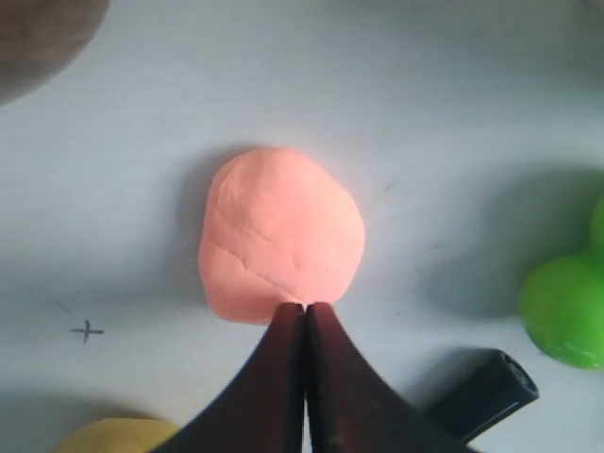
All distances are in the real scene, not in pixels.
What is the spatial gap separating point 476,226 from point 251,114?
7.5 centimetres

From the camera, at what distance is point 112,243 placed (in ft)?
0.47

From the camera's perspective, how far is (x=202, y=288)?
0.494ft

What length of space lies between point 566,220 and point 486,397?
6.3cm

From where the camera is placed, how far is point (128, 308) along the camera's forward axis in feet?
0.50

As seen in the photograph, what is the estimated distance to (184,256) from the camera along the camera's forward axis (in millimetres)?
146

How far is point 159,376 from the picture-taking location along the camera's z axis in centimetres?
16.5

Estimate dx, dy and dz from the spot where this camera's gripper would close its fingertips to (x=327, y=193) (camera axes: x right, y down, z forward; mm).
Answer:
(6, -37, 6)

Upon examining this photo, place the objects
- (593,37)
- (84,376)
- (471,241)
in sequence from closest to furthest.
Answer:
1. (593,37)
2. (471,241)
3. (84,376)

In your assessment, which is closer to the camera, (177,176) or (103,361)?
(177,176)

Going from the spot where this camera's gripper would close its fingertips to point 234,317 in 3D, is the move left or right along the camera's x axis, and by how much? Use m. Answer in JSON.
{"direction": "left", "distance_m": 0.021}

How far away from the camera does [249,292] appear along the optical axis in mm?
131

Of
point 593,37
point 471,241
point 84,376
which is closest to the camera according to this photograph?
point 593,37

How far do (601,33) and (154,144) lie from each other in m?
0.12

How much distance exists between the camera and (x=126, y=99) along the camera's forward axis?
5.04 inches

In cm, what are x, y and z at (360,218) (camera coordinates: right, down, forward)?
(1.7, 0.3, 13.3)

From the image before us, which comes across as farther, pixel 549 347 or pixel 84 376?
pixel 84 376

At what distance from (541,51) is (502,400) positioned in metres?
0.11

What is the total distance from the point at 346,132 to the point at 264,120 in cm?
2.3

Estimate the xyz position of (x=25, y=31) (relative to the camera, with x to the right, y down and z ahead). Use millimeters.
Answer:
(-43, -27, 73)

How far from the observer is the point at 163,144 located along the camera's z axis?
13.3 centimetres

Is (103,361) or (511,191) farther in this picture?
(103,361)

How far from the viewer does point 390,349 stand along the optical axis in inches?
6.29

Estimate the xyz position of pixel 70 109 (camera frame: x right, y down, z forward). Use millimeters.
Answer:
(-63, -27, 129)

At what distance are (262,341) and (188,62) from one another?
0.07 m

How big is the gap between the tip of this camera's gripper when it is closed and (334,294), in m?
0.02

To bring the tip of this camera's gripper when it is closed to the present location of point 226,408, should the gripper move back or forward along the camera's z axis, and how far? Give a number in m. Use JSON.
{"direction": "back", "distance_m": 0.048}
